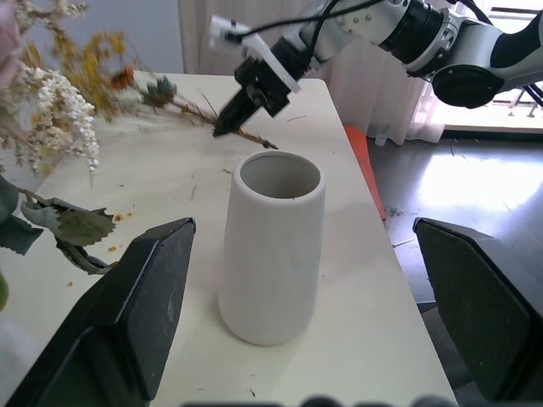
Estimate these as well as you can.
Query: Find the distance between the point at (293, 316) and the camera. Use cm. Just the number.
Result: 25.0
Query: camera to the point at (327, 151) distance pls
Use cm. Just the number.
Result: 49.0
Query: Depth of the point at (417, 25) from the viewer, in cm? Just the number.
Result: 32.4
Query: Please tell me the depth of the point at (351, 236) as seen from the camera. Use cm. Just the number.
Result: 35.9
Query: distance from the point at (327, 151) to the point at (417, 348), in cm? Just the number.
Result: 29.8
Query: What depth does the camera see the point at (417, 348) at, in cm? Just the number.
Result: 26.7
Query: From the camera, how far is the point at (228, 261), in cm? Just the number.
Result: 23.3
